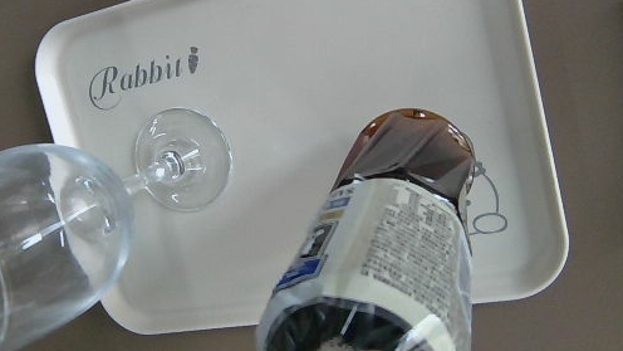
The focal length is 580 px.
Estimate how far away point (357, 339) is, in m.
0.147
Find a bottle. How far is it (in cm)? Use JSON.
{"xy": [364, 330], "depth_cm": 14.7}
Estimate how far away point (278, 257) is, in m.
0.379
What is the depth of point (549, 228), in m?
0.325
